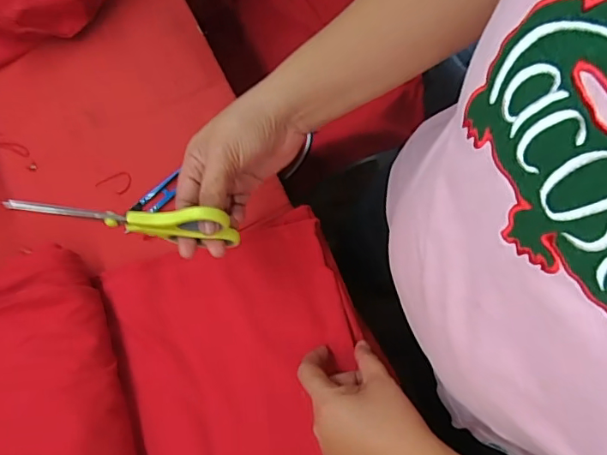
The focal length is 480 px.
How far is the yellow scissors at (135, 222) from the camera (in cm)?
40.2
